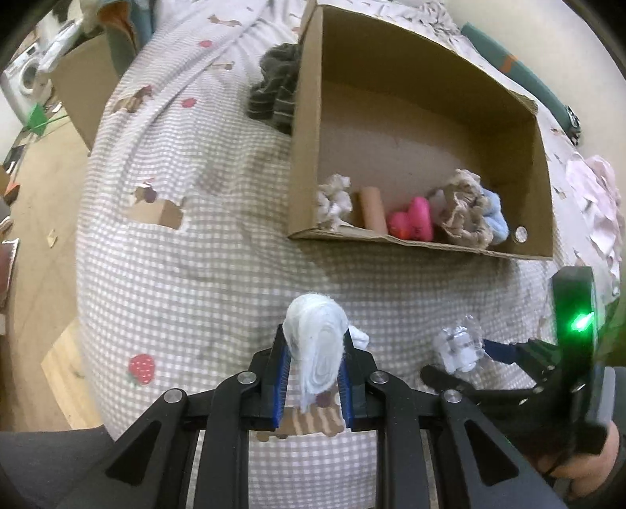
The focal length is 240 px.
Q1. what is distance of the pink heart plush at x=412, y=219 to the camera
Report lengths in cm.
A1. 20.3 centimetres

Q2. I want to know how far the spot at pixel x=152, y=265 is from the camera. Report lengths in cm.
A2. 16.6 centimetres

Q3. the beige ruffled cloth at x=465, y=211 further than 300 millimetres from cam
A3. No

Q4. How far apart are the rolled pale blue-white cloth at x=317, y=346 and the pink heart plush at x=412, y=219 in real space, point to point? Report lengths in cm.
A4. 16.0 centimetres

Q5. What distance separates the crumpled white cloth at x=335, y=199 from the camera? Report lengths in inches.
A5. 7.6 inches

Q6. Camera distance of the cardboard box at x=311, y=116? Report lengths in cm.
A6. 12.3 centimetres

